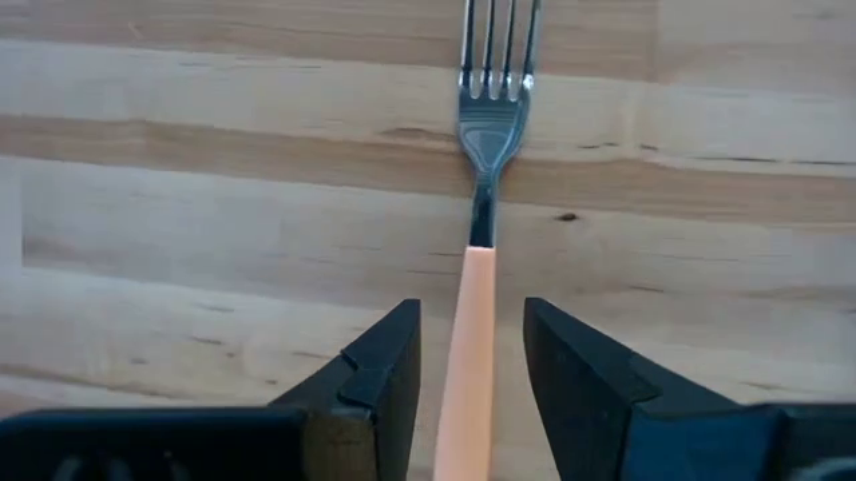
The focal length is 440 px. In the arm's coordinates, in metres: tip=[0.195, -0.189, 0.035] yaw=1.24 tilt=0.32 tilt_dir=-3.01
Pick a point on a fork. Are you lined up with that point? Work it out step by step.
Fork: at (471, 267)
Where the gripper would land: (483, 284)
Gap right in the image ~ -0.005 m
Gap up in the image ~ 0.006 m
Image right, in the arm's axes = (cos(yaw), sin(yaw)) = (cos(1.24), sin(1.24)) = (0.325, 0.946)
Image up, in the arm's axes = (-sin(yaw), cos(yaw)) = (-0.946, 0.325)
Move = gap right * image right + gap up * image up = -0.005 * (0.325, 0.946) + 0.006 * (-0.946, 0.325) = (-0.007, -0.003) m
New position = tip + move = (0.195, -0.189) + (-0.007, -0.003) = (0.188, -0.192) m
Distance to move = sqrt((-0.007)**2 + (-0.003)**2) = 0.008 m
Lined up (within 0.02 m)? 0.008 < 0.02, so yes
